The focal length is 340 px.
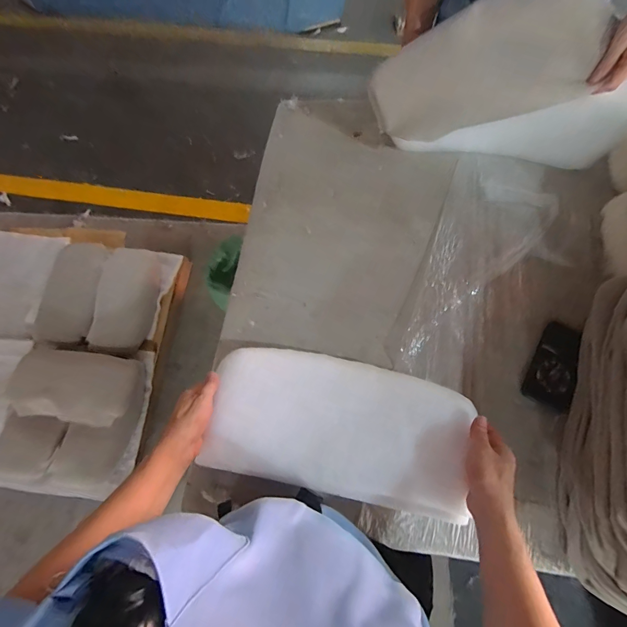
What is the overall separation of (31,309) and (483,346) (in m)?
1.695

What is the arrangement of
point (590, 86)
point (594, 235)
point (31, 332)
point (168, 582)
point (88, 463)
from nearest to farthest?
point (168, 582) → point (590, 86) → point (594, 235) → point (88, 463) → point (31, 332)

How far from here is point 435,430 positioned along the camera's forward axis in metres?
0.549

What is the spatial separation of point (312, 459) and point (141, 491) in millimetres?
250

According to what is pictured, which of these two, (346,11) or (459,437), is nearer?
(459,437)

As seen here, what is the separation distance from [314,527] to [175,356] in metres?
1.301

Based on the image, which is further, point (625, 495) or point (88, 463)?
point (88, 463)

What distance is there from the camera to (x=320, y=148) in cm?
86.3

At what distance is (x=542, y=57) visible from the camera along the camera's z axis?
59.9 centimetres

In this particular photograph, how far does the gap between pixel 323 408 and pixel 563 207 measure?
0.688 meters

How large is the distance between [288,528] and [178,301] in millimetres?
1287

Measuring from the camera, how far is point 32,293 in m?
1.450

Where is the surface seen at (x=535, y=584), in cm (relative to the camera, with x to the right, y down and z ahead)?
(24.6, 30.0, 37.8)

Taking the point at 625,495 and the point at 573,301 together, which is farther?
the point at 573,301

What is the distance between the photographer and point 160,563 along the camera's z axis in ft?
0.687

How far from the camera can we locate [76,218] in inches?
70.34

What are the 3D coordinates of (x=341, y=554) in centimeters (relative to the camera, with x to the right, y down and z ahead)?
(2.9, 24.3, 34.5)

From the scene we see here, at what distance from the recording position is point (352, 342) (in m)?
0.684

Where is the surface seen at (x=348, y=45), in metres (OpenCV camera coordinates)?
(0.217, -1.653, 2.105)

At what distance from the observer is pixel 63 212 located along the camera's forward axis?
6.002ft

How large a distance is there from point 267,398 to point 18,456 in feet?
3.854

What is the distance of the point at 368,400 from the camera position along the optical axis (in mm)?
582

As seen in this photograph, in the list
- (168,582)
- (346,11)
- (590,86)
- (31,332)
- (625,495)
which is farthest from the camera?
(346,11)
